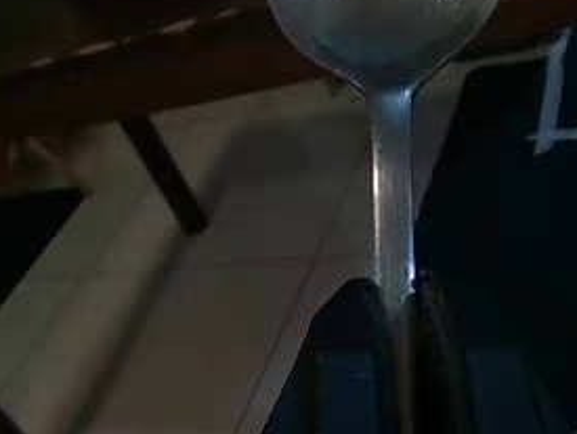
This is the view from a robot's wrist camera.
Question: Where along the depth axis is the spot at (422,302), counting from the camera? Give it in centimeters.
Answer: 9.5 centimeters

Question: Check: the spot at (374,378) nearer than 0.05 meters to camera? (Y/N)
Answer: N

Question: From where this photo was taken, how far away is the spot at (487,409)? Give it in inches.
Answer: 3.0 inches

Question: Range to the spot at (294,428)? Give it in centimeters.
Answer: 7.7 centimeters

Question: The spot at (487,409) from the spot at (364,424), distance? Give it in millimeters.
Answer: 11 millimeters

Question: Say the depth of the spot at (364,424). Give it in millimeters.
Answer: 75 millimeters

